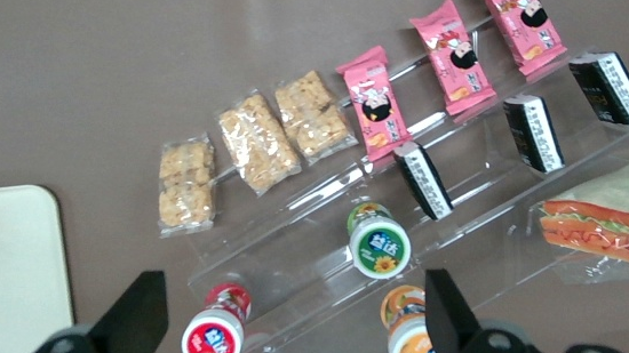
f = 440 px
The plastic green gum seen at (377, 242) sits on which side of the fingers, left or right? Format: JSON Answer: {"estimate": "right"}
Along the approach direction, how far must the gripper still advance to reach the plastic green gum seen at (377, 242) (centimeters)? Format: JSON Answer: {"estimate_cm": 24.2}
